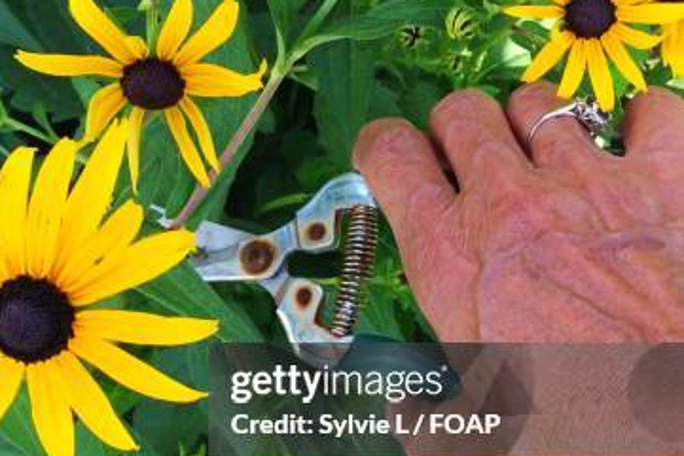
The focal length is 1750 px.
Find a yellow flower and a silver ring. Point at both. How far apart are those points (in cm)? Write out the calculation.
Yellow flower: at (46, 298), depth ≈ 42.3 cm
Silver ring: at (580, 116), depth ≈ 50.4 cm
Gap in the image plane ≈ 15.2 cm
Depth gap = 50.4 − 42.3 = 8.1 cm
Straight-line distance = √(gap in the image plane² + depth gap²) = √(15.2² + 8.1²) = 17.2 cm
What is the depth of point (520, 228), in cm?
48.2
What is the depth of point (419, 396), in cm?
50.0
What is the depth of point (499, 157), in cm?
48.9
